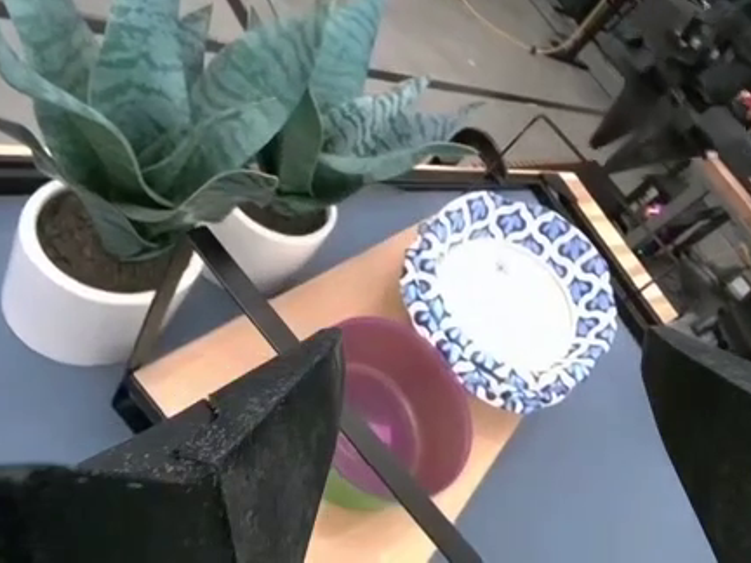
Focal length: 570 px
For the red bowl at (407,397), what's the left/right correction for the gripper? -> 37 mm to the left
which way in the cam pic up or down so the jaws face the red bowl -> Down
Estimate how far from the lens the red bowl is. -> 386 mm
